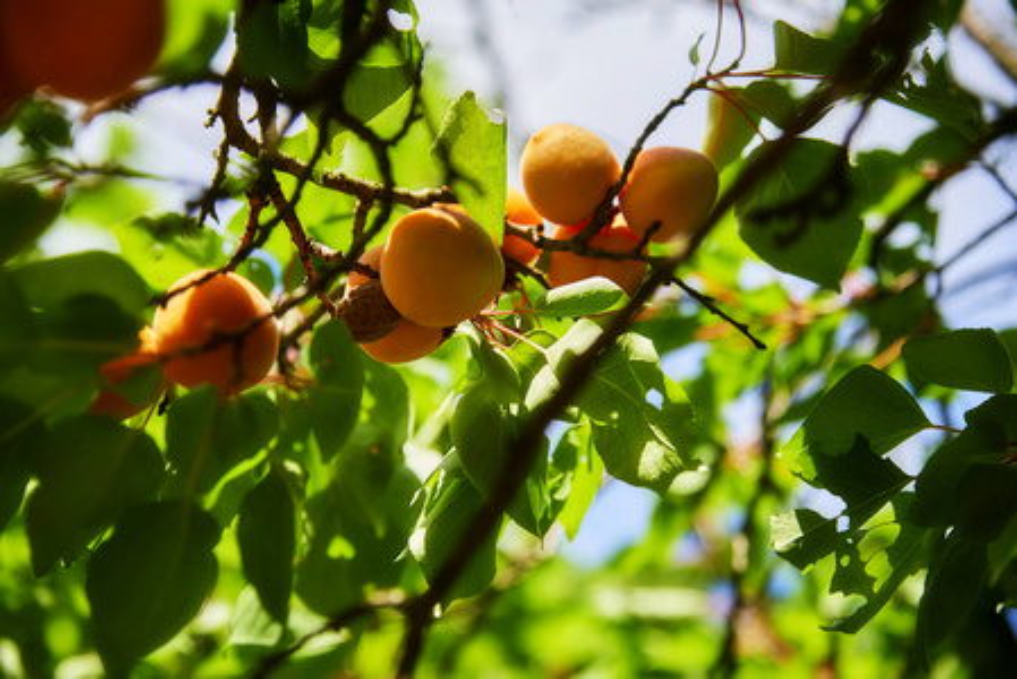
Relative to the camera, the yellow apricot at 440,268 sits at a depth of 0.534 m.
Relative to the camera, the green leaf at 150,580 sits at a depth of 0.474 m.
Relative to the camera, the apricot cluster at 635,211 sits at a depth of 0.605 m.
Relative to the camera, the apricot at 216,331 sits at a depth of 0.481 m.
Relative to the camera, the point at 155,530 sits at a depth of 0.480 m.
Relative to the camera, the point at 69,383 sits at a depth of 0.471 m.
